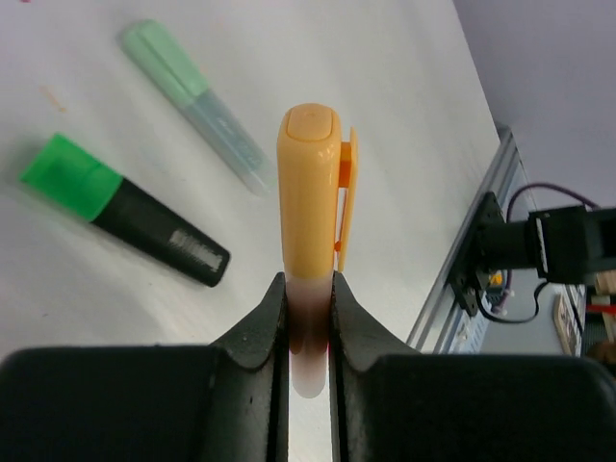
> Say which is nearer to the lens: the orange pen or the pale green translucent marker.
The orange pen.
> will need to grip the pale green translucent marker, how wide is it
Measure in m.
0.022 m.
